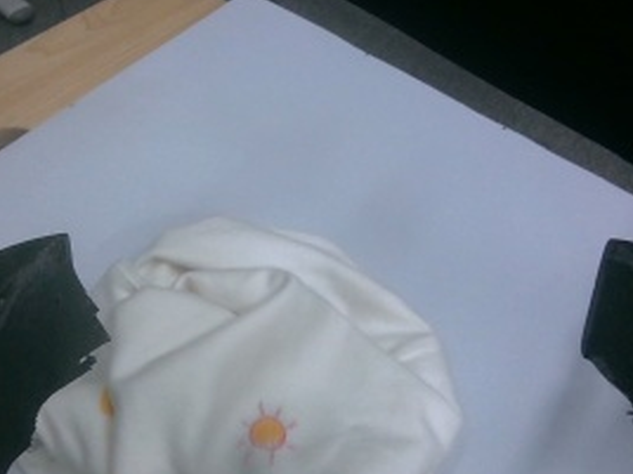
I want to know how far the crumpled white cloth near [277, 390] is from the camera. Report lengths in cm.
~20.7 cm
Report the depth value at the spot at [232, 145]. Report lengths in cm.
~33.7 cm
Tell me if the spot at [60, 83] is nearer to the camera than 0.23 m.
no
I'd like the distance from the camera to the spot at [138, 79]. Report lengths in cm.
~35.3 cm
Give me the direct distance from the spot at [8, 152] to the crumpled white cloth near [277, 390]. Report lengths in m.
~0.227 m
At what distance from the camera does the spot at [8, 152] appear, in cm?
~30.0 cm
